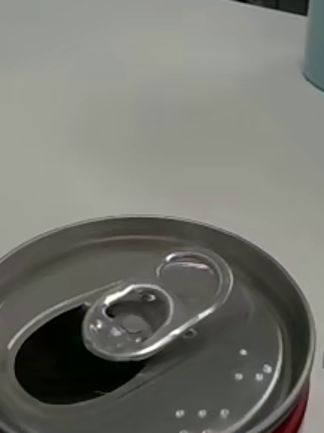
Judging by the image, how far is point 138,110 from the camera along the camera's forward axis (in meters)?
0.414

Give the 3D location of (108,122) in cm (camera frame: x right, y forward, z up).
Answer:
(-3.7, 39.7, 6.4)

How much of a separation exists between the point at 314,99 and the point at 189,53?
5.61 inches

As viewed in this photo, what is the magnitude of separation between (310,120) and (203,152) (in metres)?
0.087

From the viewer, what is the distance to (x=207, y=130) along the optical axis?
385mm

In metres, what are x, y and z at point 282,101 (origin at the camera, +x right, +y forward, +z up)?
(0.087, 0.430, 0.084)

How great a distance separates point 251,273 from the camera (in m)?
0.097

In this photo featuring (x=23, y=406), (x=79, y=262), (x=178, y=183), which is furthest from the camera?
(x=178, y=183)

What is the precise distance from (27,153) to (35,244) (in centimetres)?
26.4

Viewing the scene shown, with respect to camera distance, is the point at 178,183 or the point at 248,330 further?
the point at 178,183

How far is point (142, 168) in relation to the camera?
1.121 ft

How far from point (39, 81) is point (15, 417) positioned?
419 millimetres

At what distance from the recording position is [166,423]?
0.075 metres

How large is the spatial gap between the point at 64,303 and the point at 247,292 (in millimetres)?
29

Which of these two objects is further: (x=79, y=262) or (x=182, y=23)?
(x=182, y=23)

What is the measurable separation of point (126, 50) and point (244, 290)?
0.469 meters

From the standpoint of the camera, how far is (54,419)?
7.5 centimetres

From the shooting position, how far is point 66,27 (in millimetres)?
599

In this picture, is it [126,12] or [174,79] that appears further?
[126,12]

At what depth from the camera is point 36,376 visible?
3.22 inches

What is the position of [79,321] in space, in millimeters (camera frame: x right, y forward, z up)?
(-13, 91, -16)

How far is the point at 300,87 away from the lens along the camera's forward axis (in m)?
0.451

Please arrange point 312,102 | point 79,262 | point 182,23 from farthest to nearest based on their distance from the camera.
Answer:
1. point 182,23
2. point 312,102
3. point 79,262
